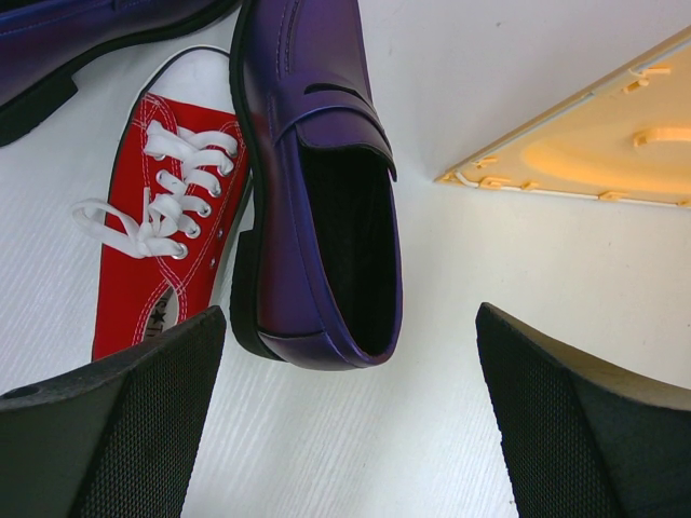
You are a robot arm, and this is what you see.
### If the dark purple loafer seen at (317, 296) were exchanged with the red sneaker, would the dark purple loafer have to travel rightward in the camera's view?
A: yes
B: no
B: no

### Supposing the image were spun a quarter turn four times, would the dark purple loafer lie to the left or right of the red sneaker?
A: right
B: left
A: right

